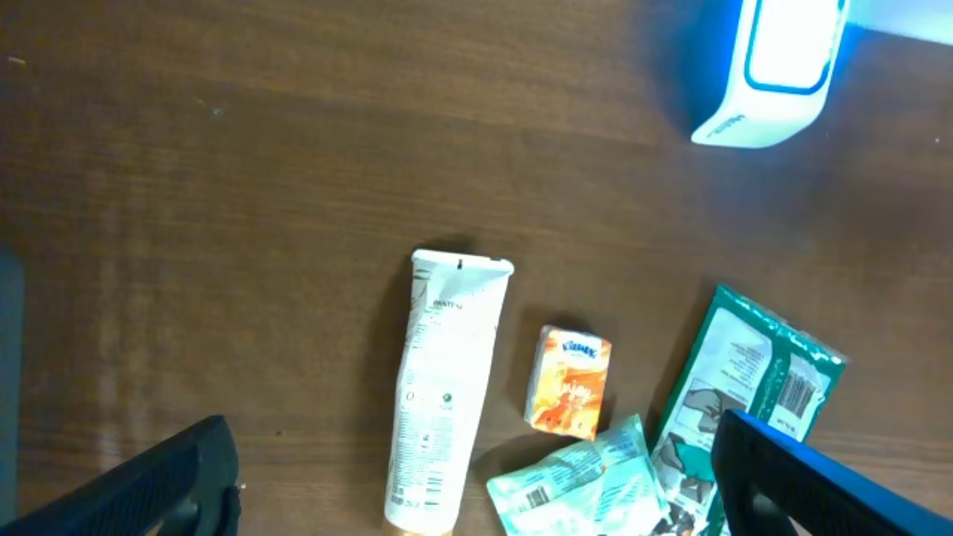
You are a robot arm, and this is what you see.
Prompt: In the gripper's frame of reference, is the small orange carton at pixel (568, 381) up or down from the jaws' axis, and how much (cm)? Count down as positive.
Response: 15.8

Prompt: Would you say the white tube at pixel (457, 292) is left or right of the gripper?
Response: left

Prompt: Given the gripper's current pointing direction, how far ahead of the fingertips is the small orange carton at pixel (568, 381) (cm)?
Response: 21.1

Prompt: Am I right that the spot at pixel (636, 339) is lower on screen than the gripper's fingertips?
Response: no

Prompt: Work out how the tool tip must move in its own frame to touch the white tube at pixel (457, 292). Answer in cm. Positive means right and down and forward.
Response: -1.3, 9.2, 22.7

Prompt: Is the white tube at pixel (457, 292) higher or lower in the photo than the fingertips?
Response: higher

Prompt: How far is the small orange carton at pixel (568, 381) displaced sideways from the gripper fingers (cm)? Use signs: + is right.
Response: 6.7

